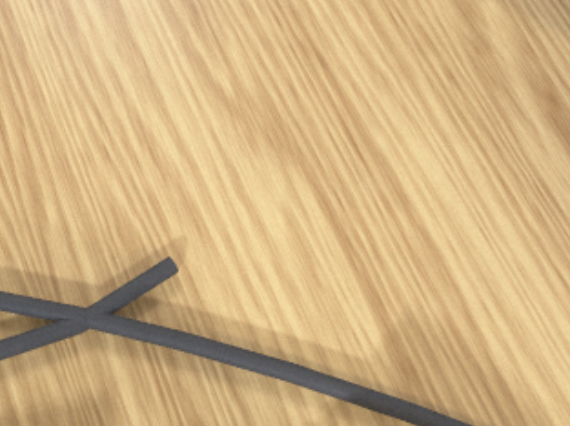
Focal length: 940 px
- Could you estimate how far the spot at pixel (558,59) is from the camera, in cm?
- 27.5 centimeters
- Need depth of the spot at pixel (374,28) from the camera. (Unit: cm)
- 27.5 centimeters
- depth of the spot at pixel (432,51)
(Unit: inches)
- 10.7 inches
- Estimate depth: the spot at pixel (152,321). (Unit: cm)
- 23.2 centimeters
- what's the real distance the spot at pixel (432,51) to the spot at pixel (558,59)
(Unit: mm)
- 37 millimeters
